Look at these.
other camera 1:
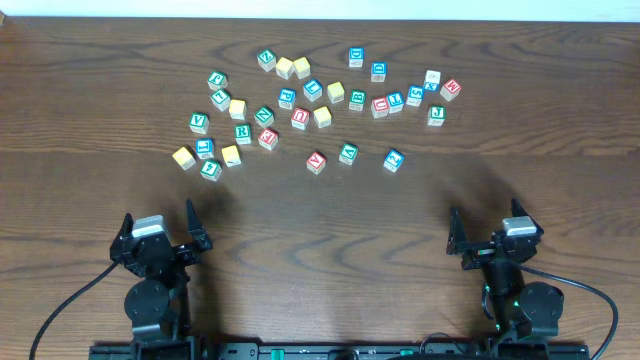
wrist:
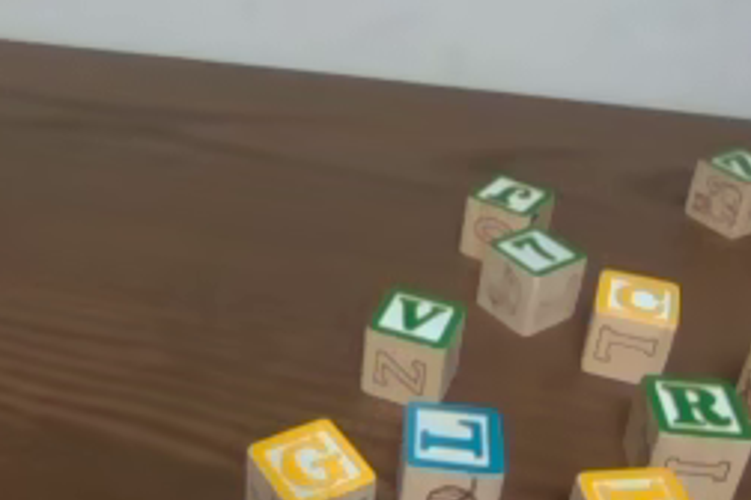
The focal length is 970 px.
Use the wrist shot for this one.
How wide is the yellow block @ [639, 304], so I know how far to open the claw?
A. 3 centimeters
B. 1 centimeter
A.
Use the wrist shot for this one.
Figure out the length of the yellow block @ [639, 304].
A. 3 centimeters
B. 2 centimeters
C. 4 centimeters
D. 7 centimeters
C.
